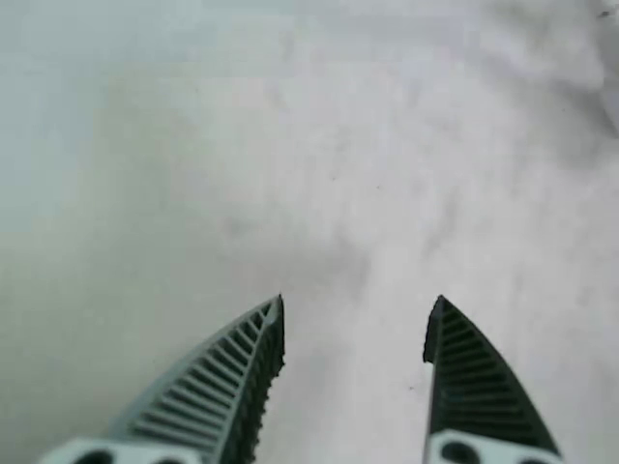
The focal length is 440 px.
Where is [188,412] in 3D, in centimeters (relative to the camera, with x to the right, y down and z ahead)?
(-2.2, 3.6, 8.6)

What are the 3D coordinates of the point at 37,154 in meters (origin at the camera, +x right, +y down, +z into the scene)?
(-0.101, -0.028, 0.170)

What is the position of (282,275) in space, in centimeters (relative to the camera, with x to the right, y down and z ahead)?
(-0.6, 1.7, 15.4)

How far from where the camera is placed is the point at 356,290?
5.90 inches

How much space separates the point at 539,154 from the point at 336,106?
0.231 ft

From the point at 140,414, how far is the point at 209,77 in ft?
0.400

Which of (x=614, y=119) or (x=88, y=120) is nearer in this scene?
(x=614, y=119)

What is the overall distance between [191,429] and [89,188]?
115 mm

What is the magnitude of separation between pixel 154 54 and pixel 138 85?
0.013m

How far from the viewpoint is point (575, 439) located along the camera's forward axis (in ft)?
0.452

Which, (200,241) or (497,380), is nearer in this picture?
(497,380)

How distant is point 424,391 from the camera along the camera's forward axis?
14.3cm

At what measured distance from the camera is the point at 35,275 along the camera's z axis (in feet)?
0.540

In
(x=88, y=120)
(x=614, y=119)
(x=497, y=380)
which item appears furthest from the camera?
(x=88, y=120)

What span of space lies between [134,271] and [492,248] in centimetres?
12.5

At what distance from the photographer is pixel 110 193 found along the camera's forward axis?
165 mm

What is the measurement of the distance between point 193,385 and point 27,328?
0.339 feet

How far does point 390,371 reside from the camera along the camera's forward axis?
0.146 metres

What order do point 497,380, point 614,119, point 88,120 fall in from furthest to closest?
point 88,120, point 614,119, point 497,380

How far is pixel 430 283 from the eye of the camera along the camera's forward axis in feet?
0.483

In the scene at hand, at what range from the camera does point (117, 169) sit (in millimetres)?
165

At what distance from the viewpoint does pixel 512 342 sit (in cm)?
14.2
